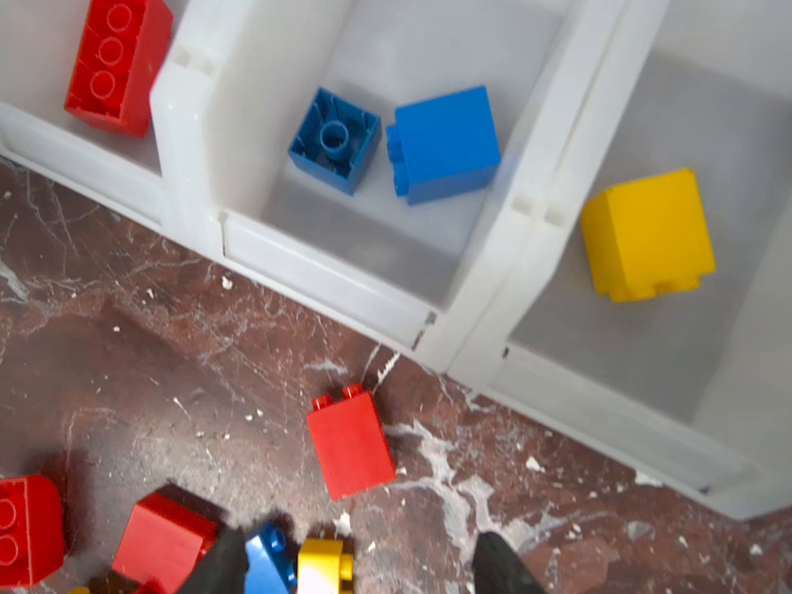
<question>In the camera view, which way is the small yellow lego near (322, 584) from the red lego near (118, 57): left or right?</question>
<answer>Right</answer>
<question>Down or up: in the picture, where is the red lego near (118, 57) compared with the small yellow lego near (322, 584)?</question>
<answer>Up</answer>
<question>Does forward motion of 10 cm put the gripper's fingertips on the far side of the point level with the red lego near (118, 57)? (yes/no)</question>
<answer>No</answer>
